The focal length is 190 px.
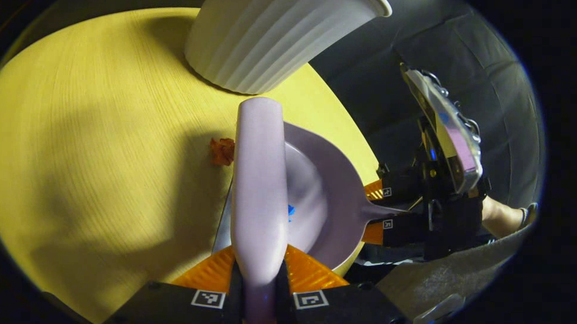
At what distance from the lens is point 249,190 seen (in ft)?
0.36

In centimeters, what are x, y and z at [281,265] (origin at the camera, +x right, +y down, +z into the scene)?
(-0.2, 7.2, 10.0)

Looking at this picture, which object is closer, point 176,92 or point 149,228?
point 149,228

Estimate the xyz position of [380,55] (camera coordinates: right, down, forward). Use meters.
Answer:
(0.300, -0.359, 0.441)

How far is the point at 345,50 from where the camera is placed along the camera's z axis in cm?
44.3

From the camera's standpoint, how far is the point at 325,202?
24.9 centimetres

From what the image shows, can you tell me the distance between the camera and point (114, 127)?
141 mm

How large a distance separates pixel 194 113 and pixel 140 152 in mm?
92

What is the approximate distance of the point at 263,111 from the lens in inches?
5.35

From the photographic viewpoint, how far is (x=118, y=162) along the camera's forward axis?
135 mm

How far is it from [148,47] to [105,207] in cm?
27.8

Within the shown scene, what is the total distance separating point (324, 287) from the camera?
3.11 inches

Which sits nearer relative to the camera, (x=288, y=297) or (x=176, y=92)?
(x=288, y=297)

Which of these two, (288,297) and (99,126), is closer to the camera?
(288,297)

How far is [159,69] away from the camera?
191mm

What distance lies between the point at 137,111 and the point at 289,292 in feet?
0.81

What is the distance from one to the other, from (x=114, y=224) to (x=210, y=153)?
14.8 cm
